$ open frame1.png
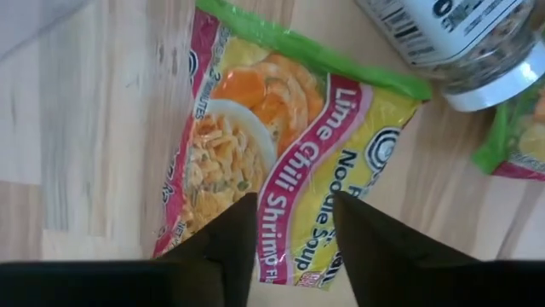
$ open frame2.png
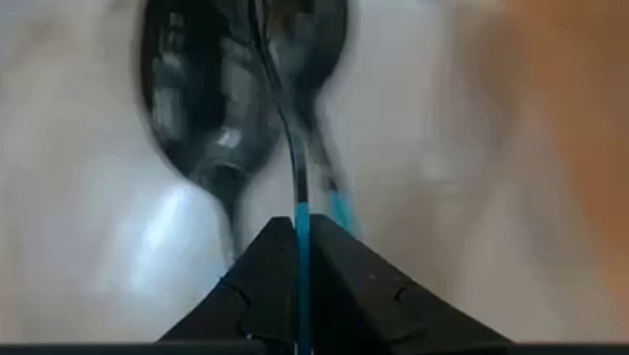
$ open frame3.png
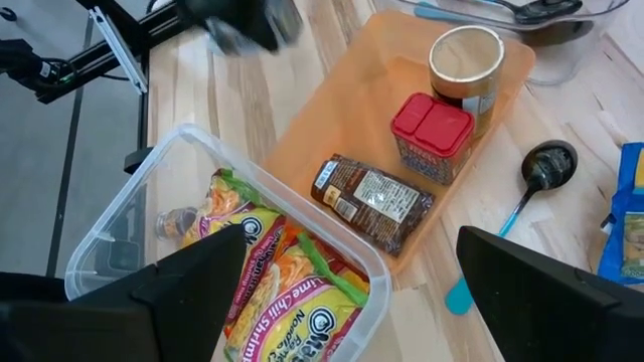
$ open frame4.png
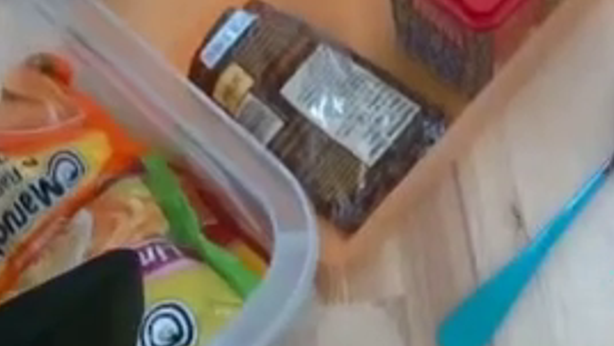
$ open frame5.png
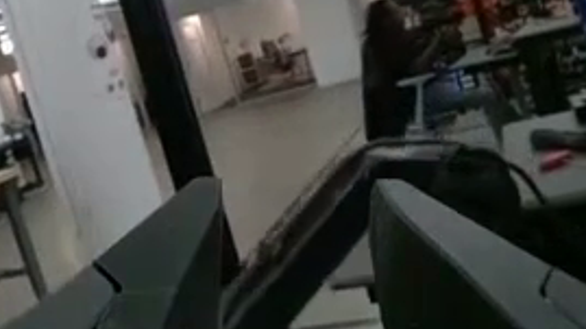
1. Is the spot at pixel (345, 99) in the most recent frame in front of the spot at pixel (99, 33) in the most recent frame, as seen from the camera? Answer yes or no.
No
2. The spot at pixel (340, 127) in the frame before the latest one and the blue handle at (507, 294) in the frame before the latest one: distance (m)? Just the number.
0.114
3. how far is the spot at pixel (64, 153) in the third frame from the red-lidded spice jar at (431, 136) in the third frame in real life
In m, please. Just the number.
2.534
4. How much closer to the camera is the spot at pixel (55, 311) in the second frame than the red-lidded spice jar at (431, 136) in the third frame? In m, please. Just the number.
0.151
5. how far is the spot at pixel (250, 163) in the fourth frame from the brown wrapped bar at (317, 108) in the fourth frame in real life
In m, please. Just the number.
0.153
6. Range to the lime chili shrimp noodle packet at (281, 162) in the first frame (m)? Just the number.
0.136
